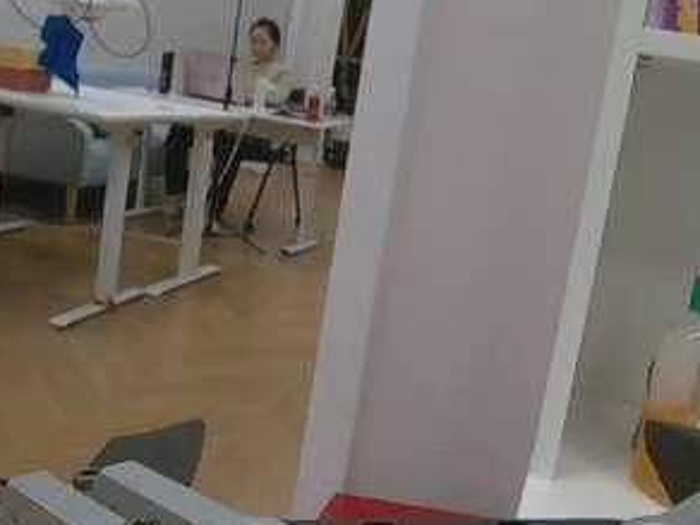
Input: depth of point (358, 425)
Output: About 1.03 meters
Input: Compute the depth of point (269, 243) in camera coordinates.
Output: About 4.89 meters
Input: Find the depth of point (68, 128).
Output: About 4.50 meters
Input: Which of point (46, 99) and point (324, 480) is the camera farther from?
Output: Point (46, 99)
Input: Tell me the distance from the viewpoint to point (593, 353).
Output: About 0.93 meters
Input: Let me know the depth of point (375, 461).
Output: About 1.03 meters
